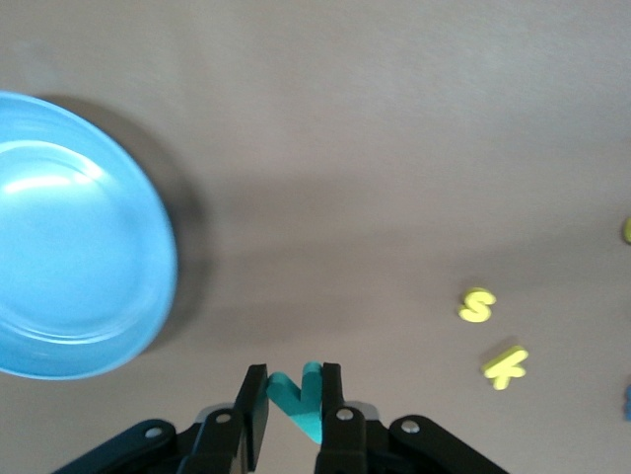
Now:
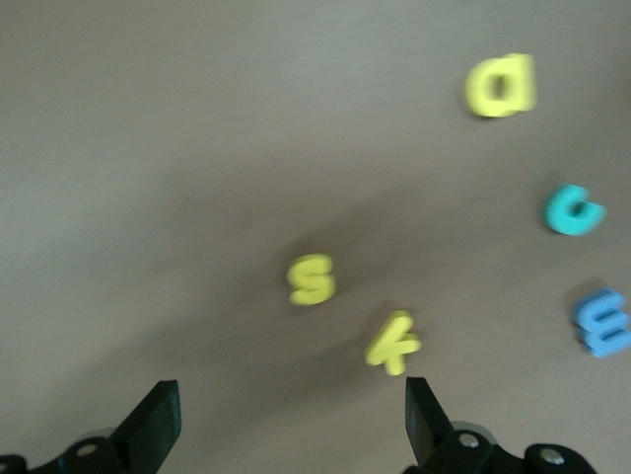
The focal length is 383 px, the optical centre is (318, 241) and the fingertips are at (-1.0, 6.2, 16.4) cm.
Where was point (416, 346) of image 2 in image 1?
[524, 373]
